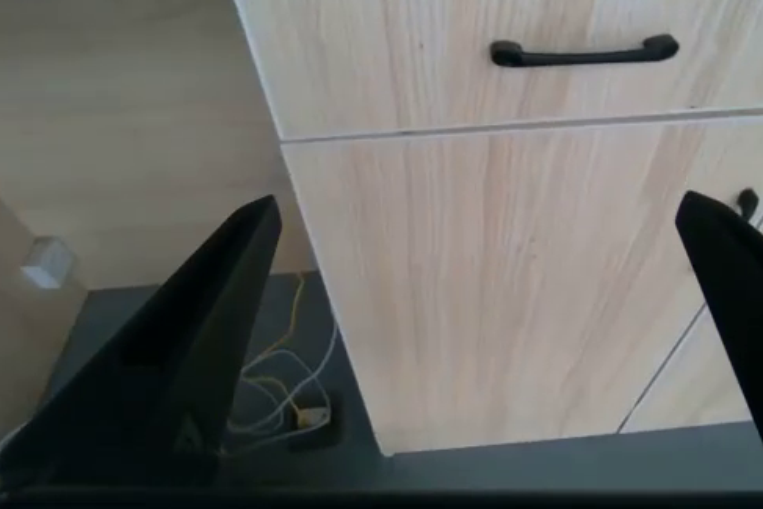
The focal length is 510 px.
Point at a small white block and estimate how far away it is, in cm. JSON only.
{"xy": [47, 263], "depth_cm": 118.3}
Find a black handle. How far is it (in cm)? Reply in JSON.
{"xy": [586, 54], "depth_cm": 36.3}
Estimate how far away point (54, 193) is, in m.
1.09
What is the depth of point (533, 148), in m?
0.44
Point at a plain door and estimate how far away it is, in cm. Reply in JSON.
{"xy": [511, 277], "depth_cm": 62.5}
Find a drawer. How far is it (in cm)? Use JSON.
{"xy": [414, 44], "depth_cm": 33.9}
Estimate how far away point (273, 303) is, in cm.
124.9
